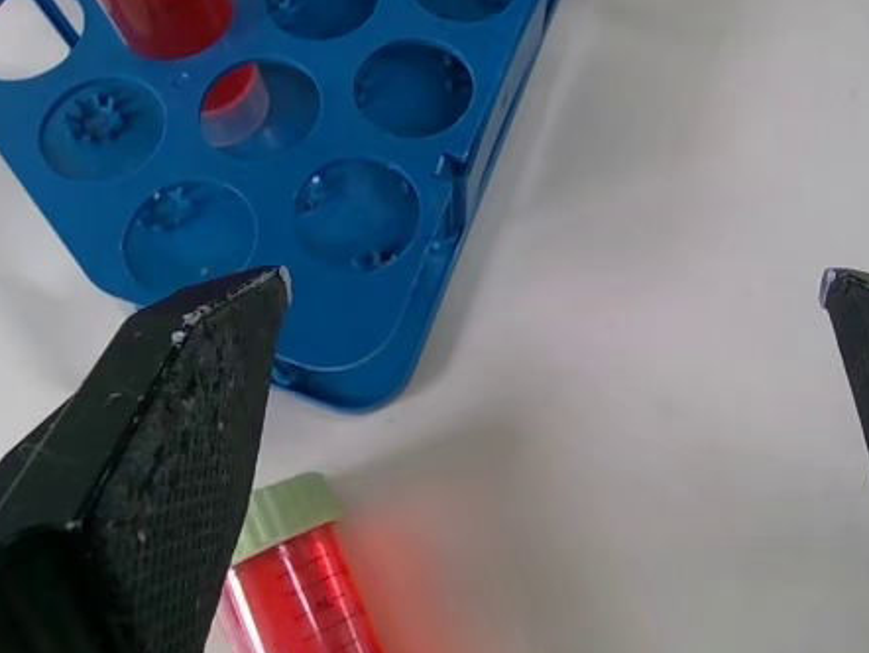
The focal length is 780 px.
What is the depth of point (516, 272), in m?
0.206
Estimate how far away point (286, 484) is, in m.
0.159
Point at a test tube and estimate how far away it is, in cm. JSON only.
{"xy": [297, 626], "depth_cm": 15.0}
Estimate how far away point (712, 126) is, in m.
0.226
